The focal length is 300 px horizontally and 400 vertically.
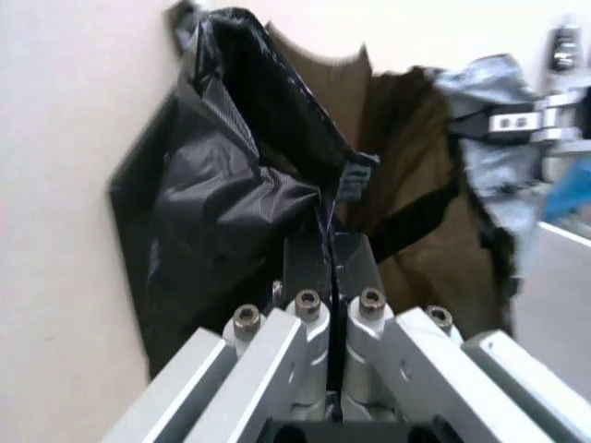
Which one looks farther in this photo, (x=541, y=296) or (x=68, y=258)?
(x=541, y=296)

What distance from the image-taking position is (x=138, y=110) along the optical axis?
0.426m

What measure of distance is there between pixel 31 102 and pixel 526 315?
1151mm

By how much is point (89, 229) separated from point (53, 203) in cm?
4.9

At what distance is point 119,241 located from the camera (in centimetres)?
42.3

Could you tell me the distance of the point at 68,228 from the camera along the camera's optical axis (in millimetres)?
409

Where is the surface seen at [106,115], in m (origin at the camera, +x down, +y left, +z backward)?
(-0.110, 0.254, -0.405)

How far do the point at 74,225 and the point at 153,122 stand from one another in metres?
0.155

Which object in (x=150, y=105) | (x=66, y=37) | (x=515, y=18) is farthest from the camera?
(x=515, y=18)

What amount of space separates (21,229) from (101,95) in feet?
0.533

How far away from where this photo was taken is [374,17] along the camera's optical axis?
649 mm

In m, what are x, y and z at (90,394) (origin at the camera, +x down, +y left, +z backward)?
(0.210, 0.331, -0.485)

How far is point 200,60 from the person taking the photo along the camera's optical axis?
0.136 m

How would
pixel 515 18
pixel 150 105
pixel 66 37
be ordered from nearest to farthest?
pixel 66 37, pixel 150 105, pixel 515 18

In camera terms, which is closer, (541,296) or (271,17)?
(271,17)

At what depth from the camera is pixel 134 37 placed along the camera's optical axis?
402 mm

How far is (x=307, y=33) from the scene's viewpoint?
56.2cm

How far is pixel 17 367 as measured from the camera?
41.4 centimetres

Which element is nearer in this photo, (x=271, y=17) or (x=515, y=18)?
(x=271, y=17)

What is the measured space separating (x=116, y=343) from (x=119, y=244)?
0.488ft

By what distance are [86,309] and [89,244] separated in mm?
79

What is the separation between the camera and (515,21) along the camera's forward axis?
0.799 m

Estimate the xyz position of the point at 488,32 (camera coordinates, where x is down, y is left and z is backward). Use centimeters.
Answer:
(-38.6, -52.9, -80.1)
